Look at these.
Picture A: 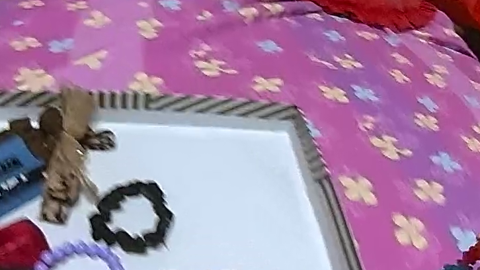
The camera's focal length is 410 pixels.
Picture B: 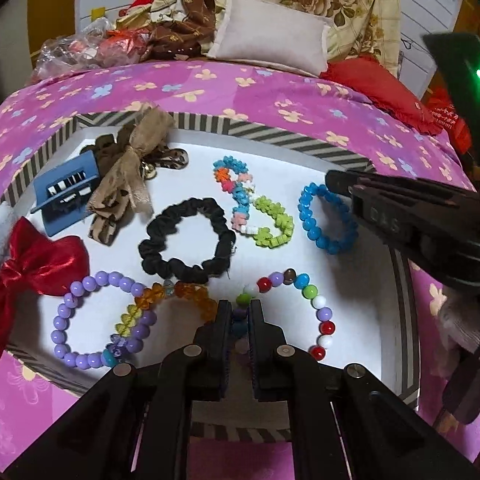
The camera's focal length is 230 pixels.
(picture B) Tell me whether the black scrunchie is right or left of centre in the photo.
Left
